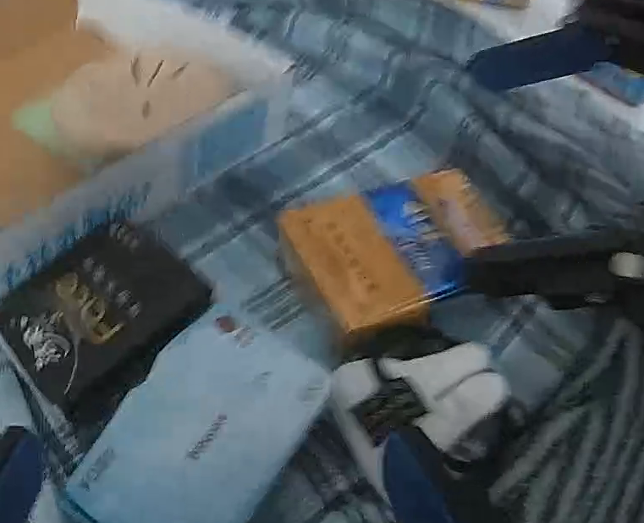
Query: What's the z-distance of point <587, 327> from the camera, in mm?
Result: approximately 202mm
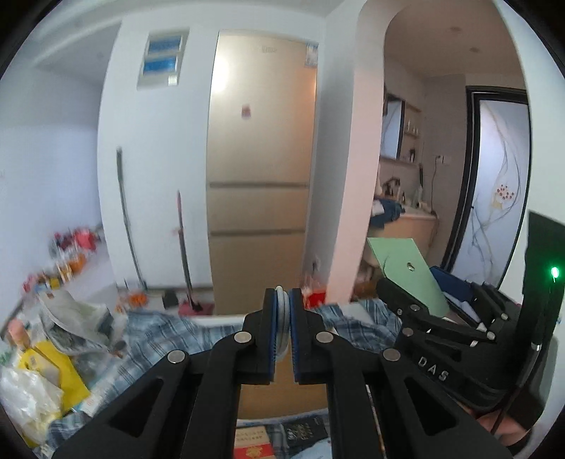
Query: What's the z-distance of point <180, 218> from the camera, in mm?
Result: approximately 1176mm
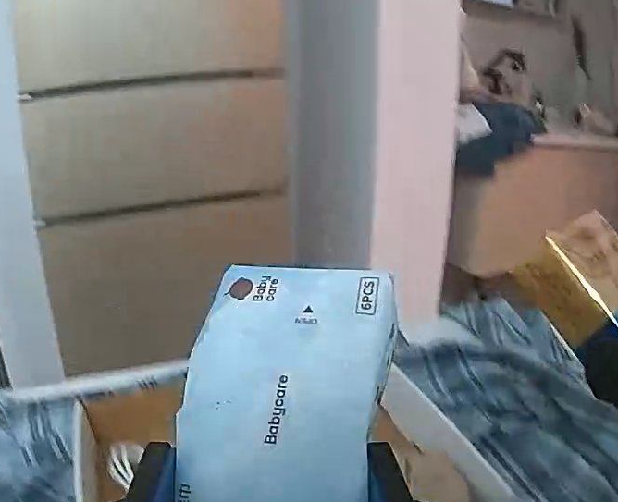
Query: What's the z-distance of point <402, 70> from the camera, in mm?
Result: approximately 1315mm
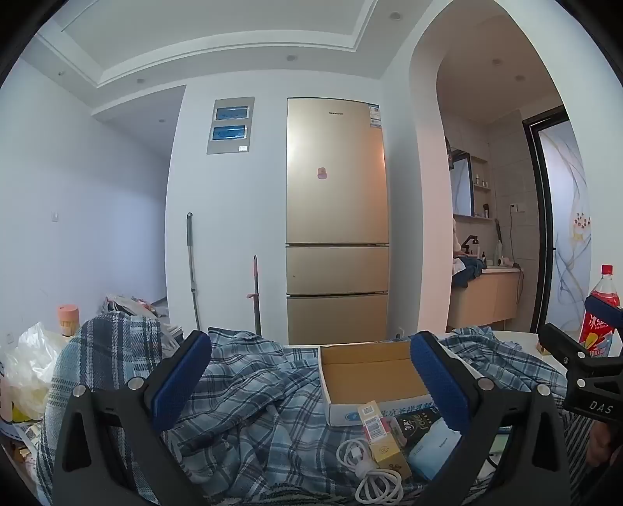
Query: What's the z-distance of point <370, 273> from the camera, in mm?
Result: approximately 1195mm
